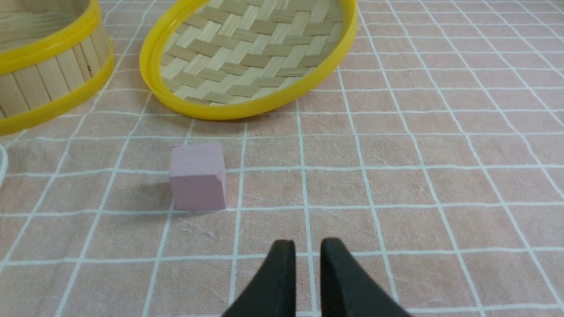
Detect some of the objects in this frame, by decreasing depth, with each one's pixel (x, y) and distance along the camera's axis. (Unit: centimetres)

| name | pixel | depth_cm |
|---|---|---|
| yellow round woven basket | [217, 60] | 41.6 |
| yellow round woven basket | [55, 55] | 34.4 |
| white plastic object | [4, 159] | 28.0 |
| pink cube | [197, 175] | 25.8 |

